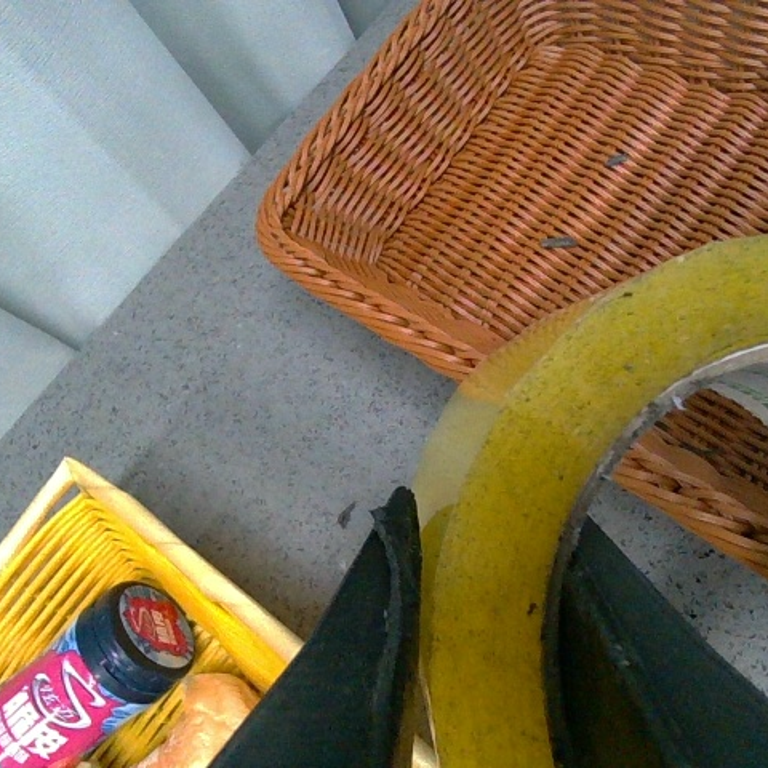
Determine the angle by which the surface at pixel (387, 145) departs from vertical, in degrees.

24

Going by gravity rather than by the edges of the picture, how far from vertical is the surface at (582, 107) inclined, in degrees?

90

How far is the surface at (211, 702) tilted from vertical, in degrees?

48

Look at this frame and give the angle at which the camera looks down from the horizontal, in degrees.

59

